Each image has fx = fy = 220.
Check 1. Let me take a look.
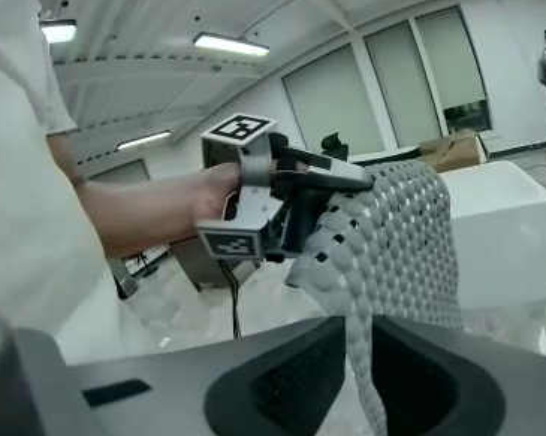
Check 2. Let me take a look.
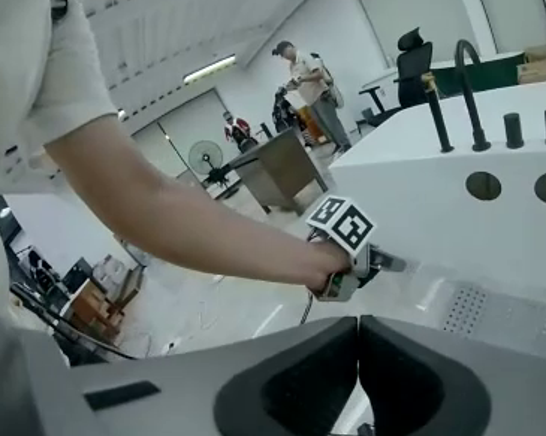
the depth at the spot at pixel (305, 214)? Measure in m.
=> 2.1
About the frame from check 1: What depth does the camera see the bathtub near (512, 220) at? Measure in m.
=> 0.5
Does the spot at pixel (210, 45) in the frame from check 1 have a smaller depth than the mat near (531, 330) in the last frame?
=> Nope
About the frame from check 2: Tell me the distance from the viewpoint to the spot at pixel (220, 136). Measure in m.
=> 5.9
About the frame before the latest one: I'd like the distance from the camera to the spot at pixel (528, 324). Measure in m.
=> 0.5
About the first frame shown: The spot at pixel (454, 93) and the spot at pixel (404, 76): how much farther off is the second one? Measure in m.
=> 0.4
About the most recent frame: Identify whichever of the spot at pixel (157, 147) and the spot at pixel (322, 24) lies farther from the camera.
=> spot at pixel (157, 147)
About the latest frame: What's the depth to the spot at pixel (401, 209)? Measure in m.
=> 0.8
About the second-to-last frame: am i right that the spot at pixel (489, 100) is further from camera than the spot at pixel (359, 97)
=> Nope
